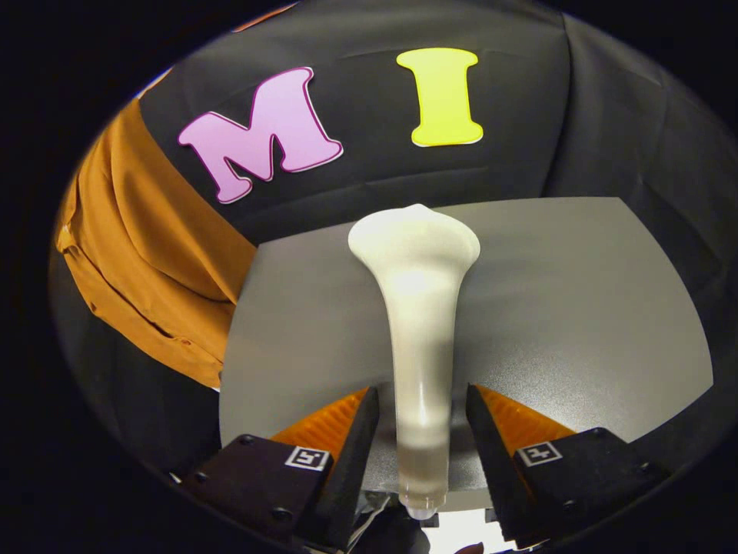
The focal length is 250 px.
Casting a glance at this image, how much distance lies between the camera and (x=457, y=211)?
26.2cm

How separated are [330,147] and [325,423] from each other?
59.1 centimetres

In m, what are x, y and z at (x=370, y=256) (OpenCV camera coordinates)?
(0.001, -0.020, 0.221)

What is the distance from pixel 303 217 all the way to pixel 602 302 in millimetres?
716

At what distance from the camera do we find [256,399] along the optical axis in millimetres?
206

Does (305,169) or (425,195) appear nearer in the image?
(305,169)

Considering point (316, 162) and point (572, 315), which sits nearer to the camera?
point (572, 315)

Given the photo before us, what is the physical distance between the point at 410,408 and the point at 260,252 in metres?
0.297

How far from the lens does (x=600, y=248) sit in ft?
0.576

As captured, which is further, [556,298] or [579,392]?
[556,298]

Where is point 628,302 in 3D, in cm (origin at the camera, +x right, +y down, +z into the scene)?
(23.2, 2.4, 13.5)

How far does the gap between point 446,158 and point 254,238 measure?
63.0 centimetres

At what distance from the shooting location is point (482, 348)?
17.0 cm

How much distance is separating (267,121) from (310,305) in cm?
50.9

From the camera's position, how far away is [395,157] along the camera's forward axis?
530 millimetres

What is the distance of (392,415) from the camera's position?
164 mm

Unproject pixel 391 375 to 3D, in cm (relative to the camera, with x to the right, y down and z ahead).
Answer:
(1.5, 8.8, 18.4)

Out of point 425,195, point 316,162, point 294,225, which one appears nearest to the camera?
point 316,162

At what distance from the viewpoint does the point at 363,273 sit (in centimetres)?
24.9

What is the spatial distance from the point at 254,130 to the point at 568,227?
0.645m

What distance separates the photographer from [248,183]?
0.587 metres

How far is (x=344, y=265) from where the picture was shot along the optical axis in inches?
10.31

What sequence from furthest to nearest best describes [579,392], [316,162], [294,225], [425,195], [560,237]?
[294,225]
[425,195]
[316,162]
[560,237]
[579,392]
